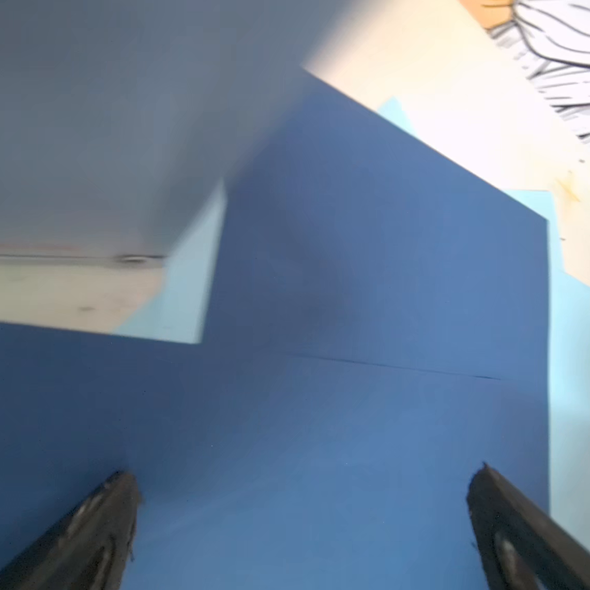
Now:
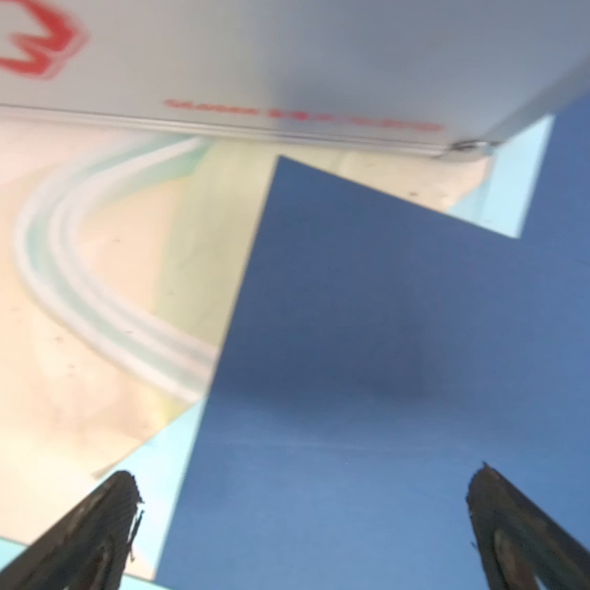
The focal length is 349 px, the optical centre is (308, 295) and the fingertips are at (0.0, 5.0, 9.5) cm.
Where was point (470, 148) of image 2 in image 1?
[139, 261]
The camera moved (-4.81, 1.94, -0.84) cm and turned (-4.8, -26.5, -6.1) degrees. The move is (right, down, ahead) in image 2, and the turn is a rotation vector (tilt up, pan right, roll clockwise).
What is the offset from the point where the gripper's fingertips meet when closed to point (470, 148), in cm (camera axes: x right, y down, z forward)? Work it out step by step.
Same point in image 1: (139, 261)
Lens distortion: small
Without the rotation = (139, 261) rotated by (4.8, 26.5, 6.1) degrees = (316, 227)
Disparity in x = 316 - 470 = -154 px
Pixels from centre = 316 - 308 = 8 px
Depth = (focal length * move right - pixels from centre * move ahead) / disparity = (349 * (-4.81) - 8 * (-0.84)) / (-154) = (-1678.69 - (-6.72)) / (-154) = -1671.97 / (-154) = 10.9 cm
Right of the camera ~ 5.0 cm
Down from the camera ~ -4.3 cm
From the fingertips = (right, down, depth) - fingertips = (5.0, -4.3, 10.9) - (0.0, 5.0, 9.5) = (5.0, -9.3, 1.4) cm
Is that point where the fingertips would close? no
